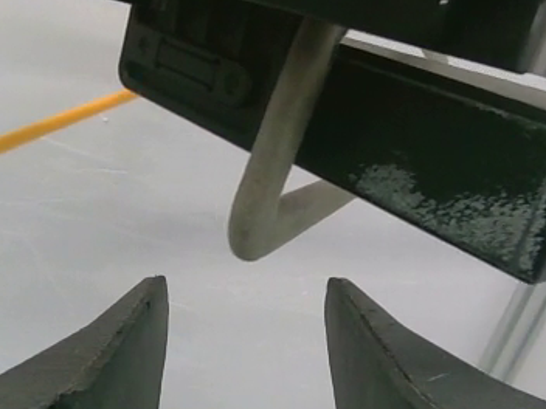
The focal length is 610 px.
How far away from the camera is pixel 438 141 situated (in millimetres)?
97

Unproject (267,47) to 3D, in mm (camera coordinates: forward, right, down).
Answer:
(113, -1, -29)

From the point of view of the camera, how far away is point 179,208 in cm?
48.6

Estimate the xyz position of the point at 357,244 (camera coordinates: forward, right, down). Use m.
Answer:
(0.576, 0.079, 0.037)

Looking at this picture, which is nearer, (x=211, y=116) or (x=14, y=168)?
(x=211, y=116)

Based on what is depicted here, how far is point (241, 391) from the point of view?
0.588 metres

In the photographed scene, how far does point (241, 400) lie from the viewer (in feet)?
1.945

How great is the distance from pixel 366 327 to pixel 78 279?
1.330ft

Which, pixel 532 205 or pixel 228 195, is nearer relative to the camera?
pixel 532 205

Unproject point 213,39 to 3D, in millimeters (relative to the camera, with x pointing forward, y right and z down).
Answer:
(121, -12, -33)

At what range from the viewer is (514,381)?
2.378 feet

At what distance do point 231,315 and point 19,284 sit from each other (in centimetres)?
18.7

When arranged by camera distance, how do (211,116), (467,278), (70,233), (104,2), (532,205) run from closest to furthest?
(532,205)
(211,116)
(104,2)
(70,233)
(467,278)

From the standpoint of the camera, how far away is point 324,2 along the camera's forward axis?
0.086m

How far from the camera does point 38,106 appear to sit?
1.355 feet

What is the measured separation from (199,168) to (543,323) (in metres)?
0.456

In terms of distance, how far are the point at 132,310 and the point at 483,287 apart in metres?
0.619

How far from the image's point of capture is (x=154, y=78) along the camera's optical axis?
0.134 m

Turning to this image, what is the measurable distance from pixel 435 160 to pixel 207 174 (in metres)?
0.396

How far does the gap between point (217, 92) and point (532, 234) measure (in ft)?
0.211

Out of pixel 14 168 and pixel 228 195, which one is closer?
pixel 14 168

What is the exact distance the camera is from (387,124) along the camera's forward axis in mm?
102

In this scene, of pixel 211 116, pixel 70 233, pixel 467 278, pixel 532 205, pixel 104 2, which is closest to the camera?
pixel 532 205
